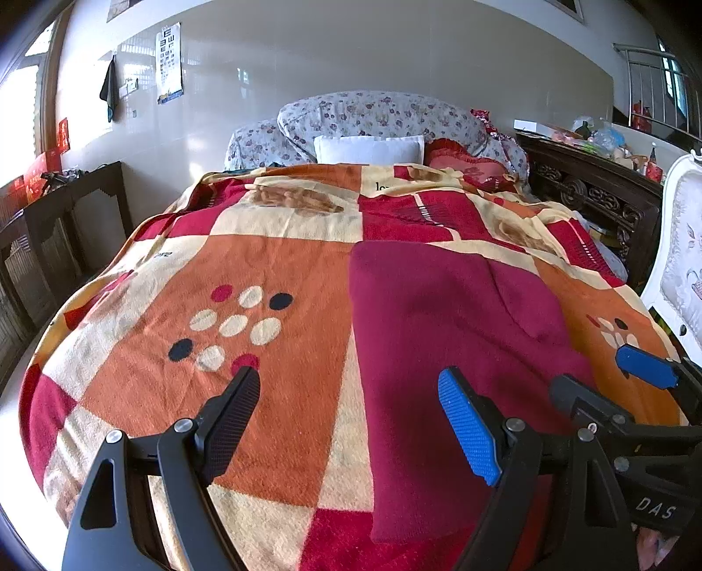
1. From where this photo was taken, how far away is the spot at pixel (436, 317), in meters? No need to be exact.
Its depth is about 0.19 meters.
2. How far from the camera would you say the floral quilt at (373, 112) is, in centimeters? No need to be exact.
That's 90 centimeters.
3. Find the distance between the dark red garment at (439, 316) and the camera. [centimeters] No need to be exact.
19 centimeters or so.
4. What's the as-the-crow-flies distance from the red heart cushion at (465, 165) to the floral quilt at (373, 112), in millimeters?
Looks like 419 millimeters.
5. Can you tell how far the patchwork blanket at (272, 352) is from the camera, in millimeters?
It's about 252 millimeters away.
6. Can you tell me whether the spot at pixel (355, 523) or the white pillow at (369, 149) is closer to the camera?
The spot at pixel (355, 523), it seems.
